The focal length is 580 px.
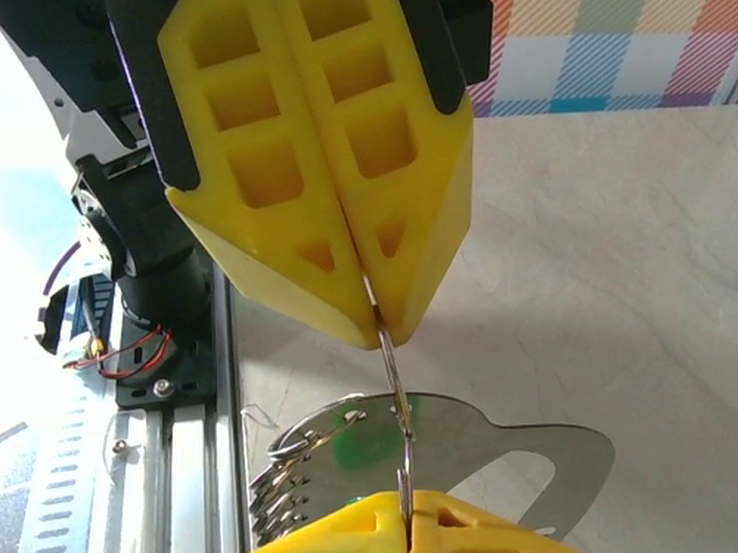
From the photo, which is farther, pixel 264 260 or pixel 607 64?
pixel 607 64

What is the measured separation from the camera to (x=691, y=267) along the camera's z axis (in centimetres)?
55.1

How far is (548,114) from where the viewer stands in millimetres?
809

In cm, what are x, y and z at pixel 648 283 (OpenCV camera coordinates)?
(26.4, 0.7, 53.2)

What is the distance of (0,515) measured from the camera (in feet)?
1.198

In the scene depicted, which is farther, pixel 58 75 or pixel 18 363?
pixel 18 363

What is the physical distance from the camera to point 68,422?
0.413 metres

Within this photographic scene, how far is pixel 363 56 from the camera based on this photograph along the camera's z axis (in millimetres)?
96

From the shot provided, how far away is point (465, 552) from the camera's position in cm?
7.0

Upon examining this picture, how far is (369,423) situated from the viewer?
0.123 m

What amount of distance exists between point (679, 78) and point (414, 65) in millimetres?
871

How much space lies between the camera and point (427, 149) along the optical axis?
0.305 feet

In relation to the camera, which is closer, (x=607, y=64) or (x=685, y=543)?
(x=685, y=543)

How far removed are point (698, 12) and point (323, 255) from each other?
0.850 meters

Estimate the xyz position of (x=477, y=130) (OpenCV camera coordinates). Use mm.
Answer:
(131, -175, 701)

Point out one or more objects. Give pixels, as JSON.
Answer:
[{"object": "keys", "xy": [524, 462]}, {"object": "keyring", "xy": [394, 381]}]

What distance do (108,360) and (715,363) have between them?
1.611 feet

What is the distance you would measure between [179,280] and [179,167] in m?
0.351
